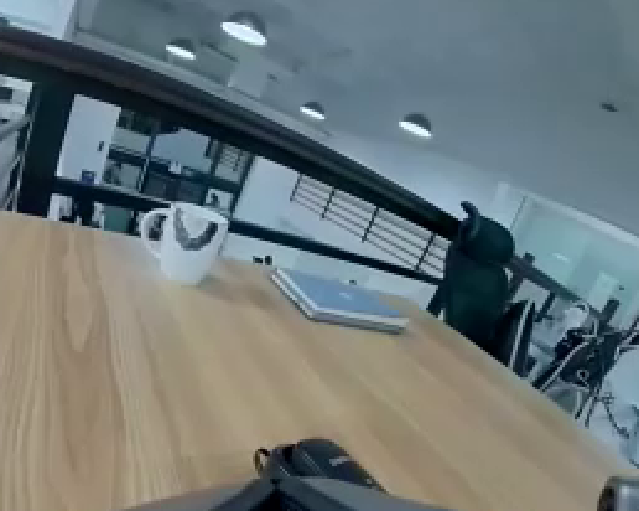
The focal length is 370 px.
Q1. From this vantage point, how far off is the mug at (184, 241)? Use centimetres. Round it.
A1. 43 centimetres

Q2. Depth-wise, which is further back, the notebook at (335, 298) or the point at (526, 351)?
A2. the point at (526, 351)

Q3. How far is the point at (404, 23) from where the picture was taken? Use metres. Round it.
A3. 3.92 metres

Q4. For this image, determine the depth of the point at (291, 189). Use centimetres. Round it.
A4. 692 centimetres

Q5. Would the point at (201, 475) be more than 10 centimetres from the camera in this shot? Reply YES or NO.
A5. YES

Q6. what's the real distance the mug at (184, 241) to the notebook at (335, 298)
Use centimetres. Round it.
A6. 27 centimetres

